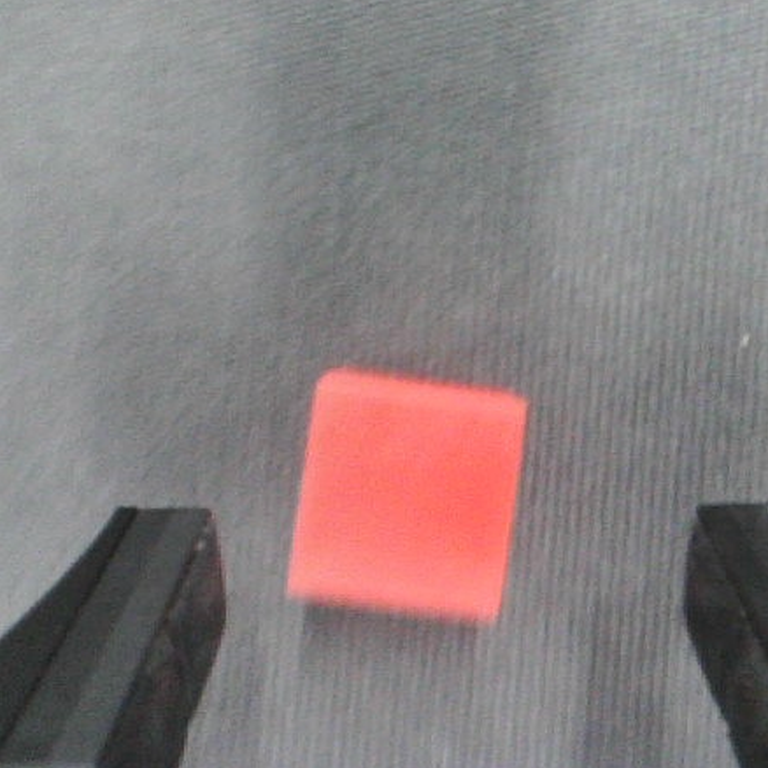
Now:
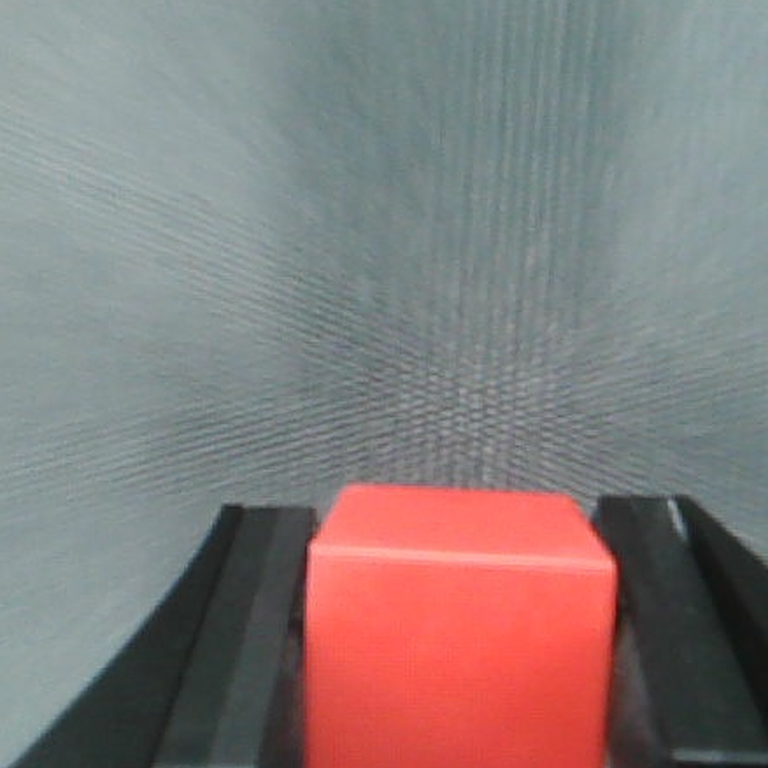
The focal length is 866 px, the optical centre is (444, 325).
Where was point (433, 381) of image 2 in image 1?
[386, 309]
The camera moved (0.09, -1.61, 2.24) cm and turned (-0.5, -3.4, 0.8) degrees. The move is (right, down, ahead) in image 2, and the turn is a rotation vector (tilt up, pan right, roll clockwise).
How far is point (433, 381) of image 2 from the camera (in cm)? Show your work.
Same point in image 1: (386, 309)
Lens distortion: small
Without the rotation = (386, 309) rotated by (0.5, 3.4, -0.8) degrees = (437, 302)
Parallax in y = 302 - 381 = -79 px
Pixels from centre = 302 - 325 = -23 px
Depth = (focal length * move down - pixels from centre * move ahead) / parallax = (866 * (-1.61) - (-23) * 2.24) / (-79) = (-1394.26 - (-51.52)) / (-79) = -1342.74 / (-79) = 17.0 cm
